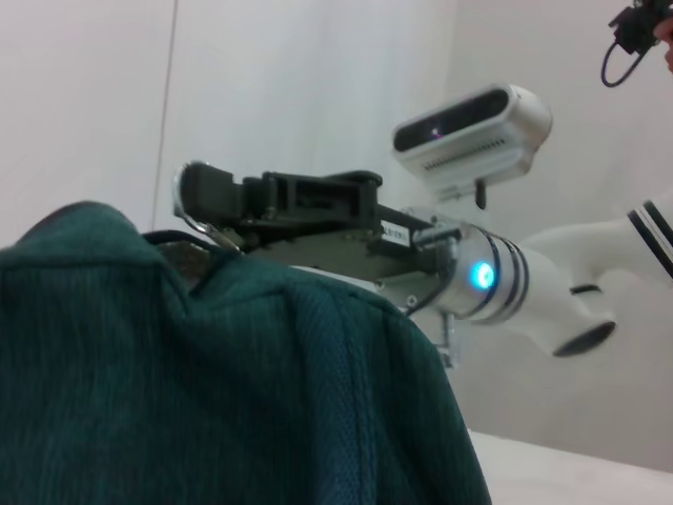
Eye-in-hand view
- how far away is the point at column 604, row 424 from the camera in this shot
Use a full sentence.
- The depth of the point at column 604, row 424 is 1347 millimeters.
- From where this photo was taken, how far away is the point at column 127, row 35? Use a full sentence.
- The depth of the point at column 127, row 35 is 568 millimeters.
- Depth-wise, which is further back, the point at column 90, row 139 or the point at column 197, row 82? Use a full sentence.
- Of the point at column 90, row 139 and the point at column 197, row 82, the more remote from the camera is the point at column 197, row 82.
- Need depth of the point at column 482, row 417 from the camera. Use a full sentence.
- From the lens, the point at column 482, row 417 is about 1422 millimeters away.
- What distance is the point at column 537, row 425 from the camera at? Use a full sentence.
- The distance from the camera to the point at column 537, row 425 is 1386 millimeters.
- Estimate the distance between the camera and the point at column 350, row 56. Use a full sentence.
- The distance from the camera to the point at column 350, row 56 is 977 millimeters.
